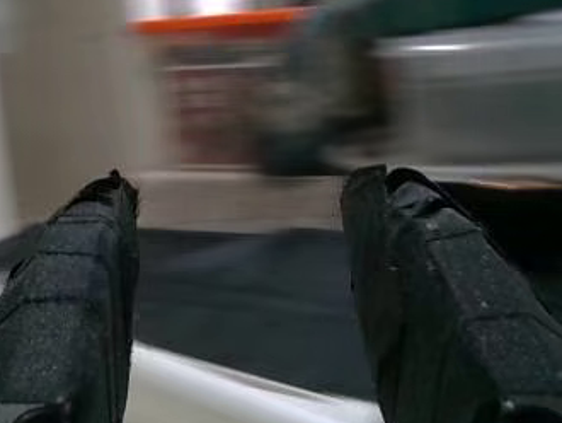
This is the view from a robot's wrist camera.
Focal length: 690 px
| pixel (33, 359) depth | 6.3 centimetres |
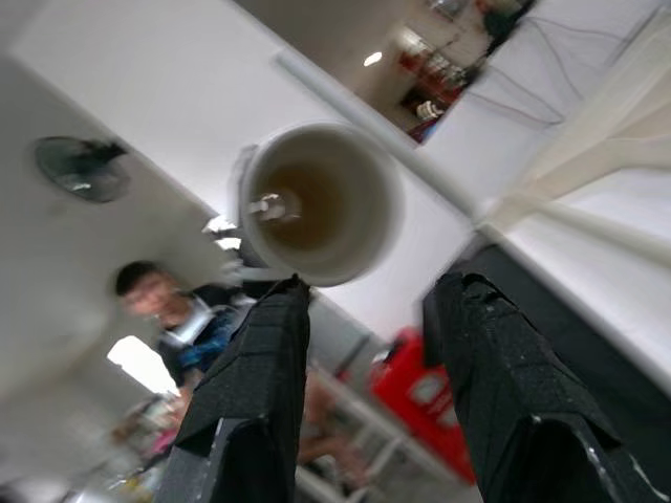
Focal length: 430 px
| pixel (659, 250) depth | 27.4 centimetres |
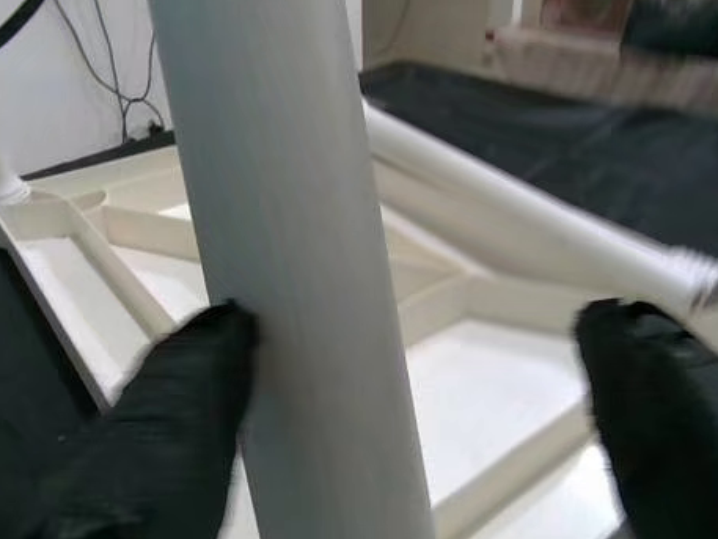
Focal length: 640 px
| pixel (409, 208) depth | 48.4 centimetres |
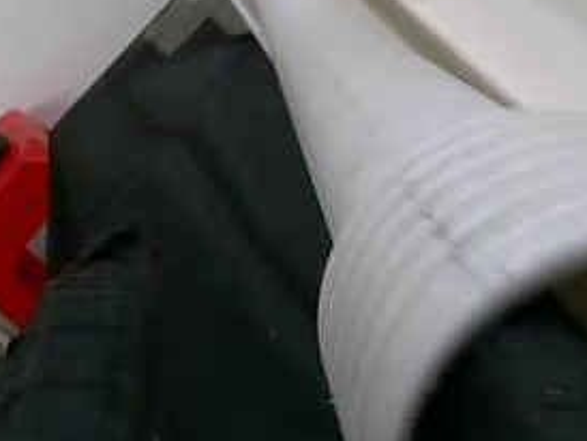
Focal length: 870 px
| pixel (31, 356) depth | 7.2 centimetres |
